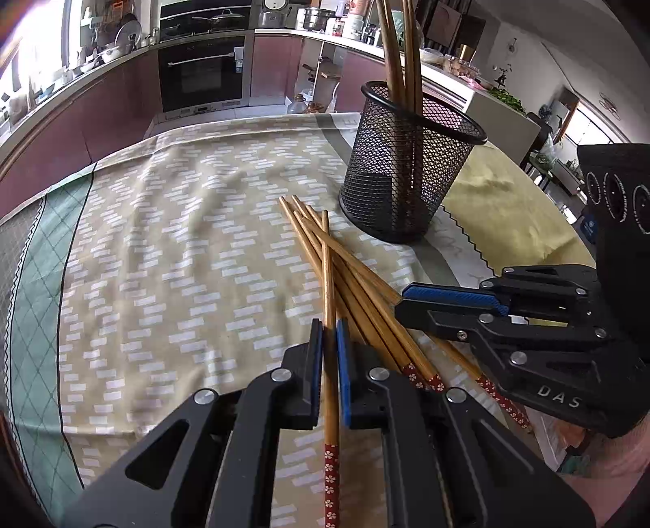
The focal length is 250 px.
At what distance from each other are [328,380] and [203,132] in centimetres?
26.4

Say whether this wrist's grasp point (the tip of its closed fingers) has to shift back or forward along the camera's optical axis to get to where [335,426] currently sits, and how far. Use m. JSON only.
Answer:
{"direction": "back", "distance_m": 0.031}

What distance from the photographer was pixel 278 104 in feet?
6.611

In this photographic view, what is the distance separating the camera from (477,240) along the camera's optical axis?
207mm

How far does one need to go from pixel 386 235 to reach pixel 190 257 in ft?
0.451

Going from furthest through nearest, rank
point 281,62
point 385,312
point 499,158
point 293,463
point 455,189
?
1. point 281,62
2. point 499,158
3. point 455,189
4. point 385,312
5. point 293,463

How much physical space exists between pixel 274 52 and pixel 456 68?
1.694 m

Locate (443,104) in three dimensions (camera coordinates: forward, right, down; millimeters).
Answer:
(155, 92, -126)

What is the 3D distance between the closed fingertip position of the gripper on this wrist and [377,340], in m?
0.029

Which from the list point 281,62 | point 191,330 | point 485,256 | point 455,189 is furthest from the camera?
point 281,62

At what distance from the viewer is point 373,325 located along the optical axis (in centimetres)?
13.7

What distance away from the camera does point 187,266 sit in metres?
0.141

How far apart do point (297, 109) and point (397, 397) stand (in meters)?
1.770

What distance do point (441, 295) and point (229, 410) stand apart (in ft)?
0.364

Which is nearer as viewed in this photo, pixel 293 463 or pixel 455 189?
pixel 293 463

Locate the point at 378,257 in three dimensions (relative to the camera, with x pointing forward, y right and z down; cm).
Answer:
(17.2, 3.5, -0.3)

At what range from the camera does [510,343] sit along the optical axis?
0.258 feet

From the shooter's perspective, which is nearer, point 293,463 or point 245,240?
point 293,463

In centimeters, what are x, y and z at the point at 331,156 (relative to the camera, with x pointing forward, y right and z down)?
(23.9, 0.4, -10.8)

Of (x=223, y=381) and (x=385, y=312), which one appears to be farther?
(x=385, y=312)

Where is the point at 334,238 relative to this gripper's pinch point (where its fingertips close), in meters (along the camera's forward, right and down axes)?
(0.045, 0.005, -0.052)

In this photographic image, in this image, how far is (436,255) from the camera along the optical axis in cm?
18.3

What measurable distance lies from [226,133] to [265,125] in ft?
0.150

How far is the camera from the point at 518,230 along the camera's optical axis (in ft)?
0.780

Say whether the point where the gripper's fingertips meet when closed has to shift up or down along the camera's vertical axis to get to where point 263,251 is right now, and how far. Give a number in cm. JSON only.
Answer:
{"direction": "up", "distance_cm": 4.2}

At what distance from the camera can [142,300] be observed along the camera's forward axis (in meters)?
0.121

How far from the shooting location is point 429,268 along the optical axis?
0.174m
